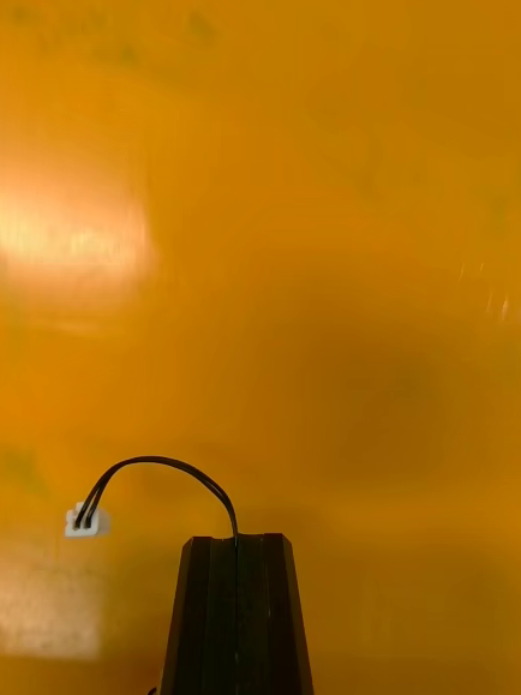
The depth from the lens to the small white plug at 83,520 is 11.6 centimetres.
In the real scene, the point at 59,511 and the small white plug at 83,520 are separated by 0.6 centimetres, point to point.
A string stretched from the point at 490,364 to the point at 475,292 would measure 1.9 centimetres.
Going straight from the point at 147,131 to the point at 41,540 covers 10.2 centimetres.
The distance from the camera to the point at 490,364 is 12.5 centimetres.
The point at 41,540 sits 11.5 centimetres from the camera.
